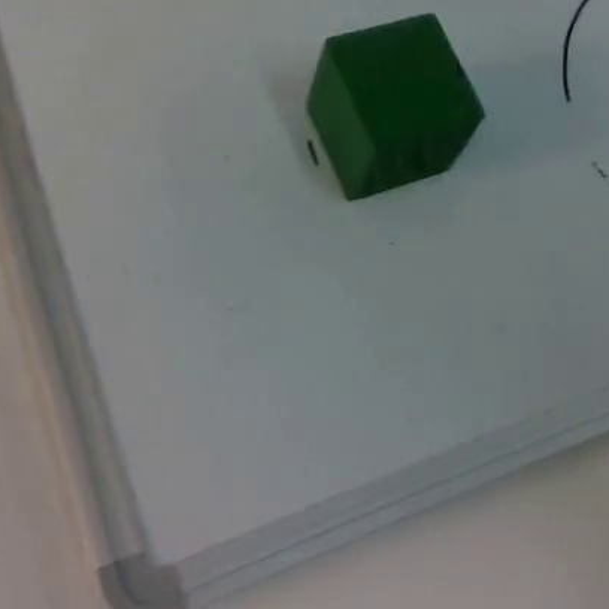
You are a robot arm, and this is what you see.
Q1. Do you see a green cube anywhere?
A1. Yes

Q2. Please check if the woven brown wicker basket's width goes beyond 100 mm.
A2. I don't see the woven brown wicker basket anywhere in the frame.

